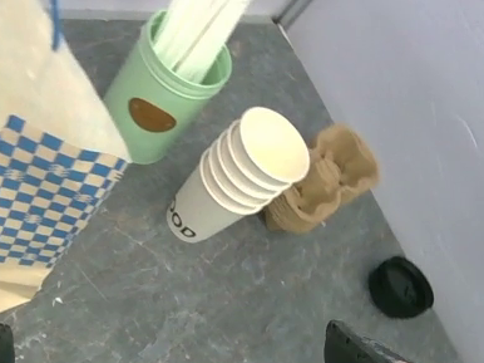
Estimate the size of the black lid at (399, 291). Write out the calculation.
Physical span ≈ 8.8 cm
Edges: (383, 263), (415, 316)
Span in pixels = sqrt((415 - 383)^2 + (316 - 263)^2) = 62 px
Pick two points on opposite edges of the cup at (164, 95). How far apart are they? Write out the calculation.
Physical span ≈ 9.9 cm
Edges: (119, 70), (197, 114)
Span in pixels = sqrt((197 - 119)^2 + (114 - 70)^2) = 90 px
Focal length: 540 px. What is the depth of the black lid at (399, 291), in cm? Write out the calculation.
Depth = focal length * physical span / span in pixels = 540 * 8.8 / 62 = 76.6 cm
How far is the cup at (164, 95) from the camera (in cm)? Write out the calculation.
Depth = focal length * physical span / span in pixels = 540 * 9.9 / 90 = 59.4 cm
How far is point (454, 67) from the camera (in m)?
0.796
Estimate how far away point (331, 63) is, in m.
0.954
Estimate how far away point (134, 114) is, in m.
0.616
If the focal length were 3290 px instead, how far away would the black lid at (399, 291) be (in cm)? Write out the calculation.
Depth = focal length * physical span / span in pixels = 3290 * 8.8 / 62 = 467.0 cm
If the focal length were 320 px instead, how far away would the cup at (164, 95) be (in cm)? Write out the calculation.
Depth = focal length * physical span / span in pixels = 320 * 9.9 / 90 = 35.2 cm
